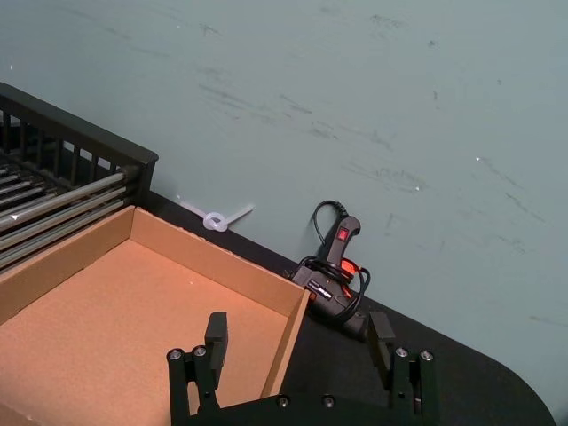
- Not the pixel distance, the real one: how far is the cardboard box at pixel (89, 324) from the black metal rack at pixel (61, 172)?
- 20.8 cm
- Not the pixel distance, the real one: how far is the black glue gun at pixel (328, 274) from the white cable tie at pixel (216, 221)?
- 17.0 cm
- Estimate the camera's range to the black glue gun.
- 35.5 cm
